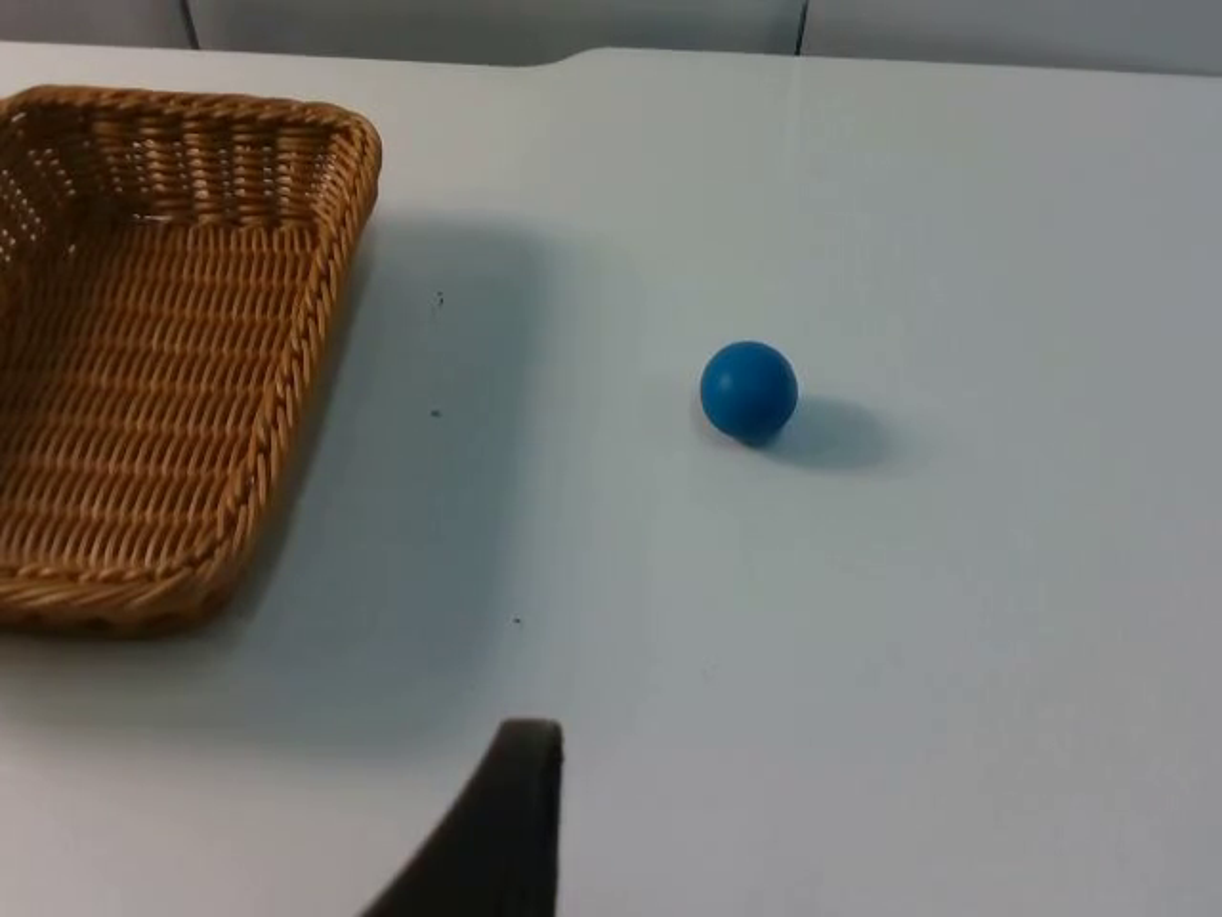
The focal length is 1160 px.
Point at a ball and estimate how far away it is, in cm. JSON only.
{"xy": [747, 388], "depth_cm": 48.2}
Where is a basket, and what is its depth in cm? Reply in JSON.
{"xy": [306, 384], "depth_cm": 44.8}
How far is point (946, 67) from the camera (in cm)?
69.1
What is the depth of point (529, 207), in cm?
60.2
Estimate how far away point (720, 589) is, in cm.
45.7
